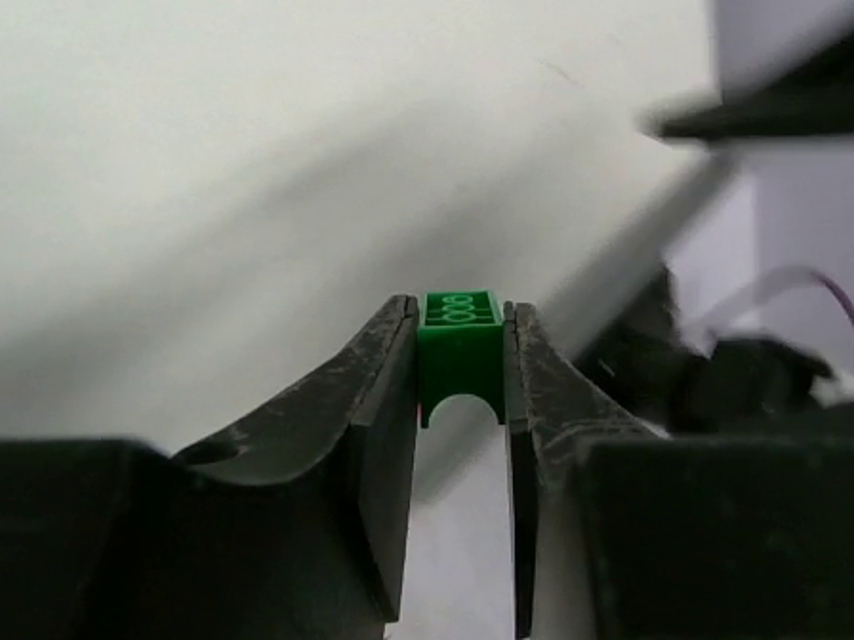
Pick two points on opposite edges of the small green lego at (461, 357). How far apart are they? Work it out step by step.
True span ≈ 1.2 cm
Endpoints: (418, 359), (502, 357)
Span in the image = √((502 − 418)² + (359 − 357)²) = 84 px
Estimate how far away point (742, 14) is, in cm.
66.2
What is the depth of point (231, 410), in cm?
30.9
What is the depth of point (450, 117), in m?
0.382
